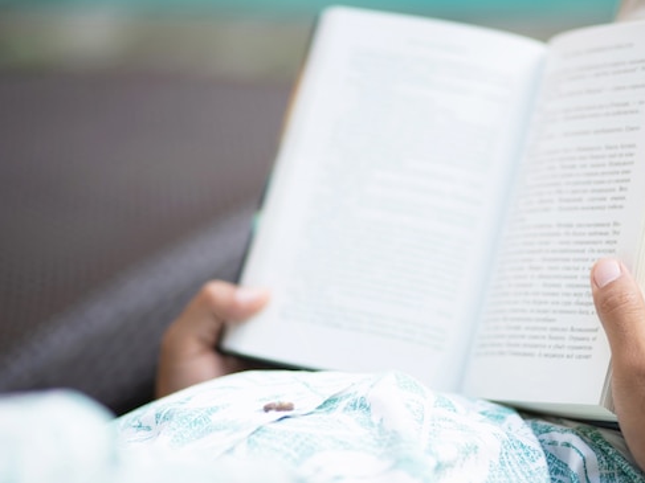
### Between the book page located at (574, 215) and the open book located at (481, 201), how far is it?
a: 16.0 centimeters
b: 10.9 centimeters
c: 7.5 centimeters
c

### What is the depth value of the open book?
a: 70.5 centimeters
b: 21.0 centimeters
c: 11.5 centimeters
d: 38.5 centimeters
a

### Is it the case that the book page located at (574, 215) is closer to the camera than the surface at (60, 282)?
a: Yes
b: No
a

